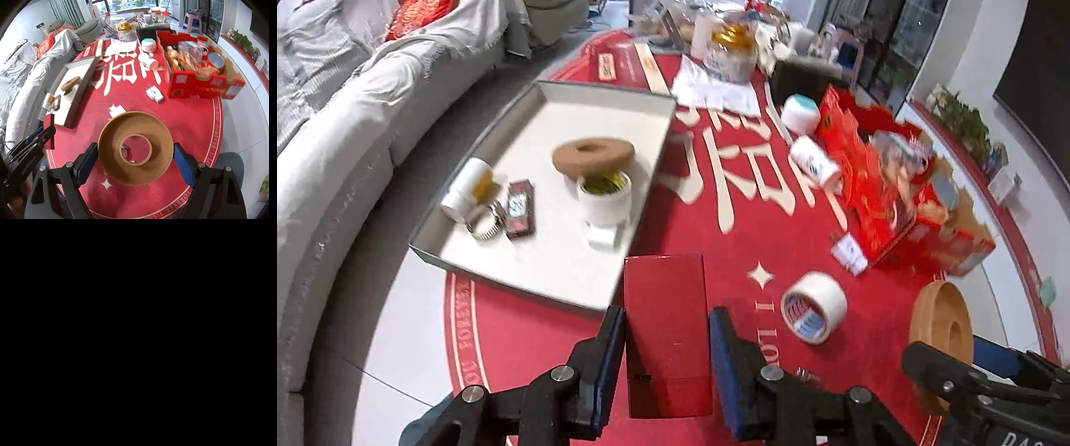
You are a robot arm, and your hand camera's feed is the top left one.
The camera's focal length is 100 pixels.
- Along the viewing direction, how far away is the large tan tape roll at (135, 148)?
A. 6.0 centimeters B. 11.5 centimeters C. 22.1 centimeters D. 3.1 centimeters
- C. 22.1 centimeters
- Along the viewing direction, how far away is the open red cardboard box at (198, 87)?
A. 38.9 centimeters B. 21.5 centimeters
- B. 21.5 centimeters
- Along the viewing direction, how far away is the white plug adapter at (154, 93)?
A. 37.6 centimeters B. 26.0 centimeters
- B. 26.0 centimeters
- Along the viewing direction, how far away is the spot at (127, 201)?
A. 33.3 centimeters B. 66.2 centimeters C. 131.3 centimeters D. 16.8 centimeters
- D. 16.8 centimeters
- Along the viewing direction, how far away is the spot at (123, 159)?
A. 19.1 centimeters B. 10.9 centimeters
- B. 10.9 centimeters
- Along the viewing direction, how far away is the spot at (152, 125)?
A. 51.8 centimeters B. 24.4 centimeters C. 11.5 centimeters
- C. 11.5 centimeters
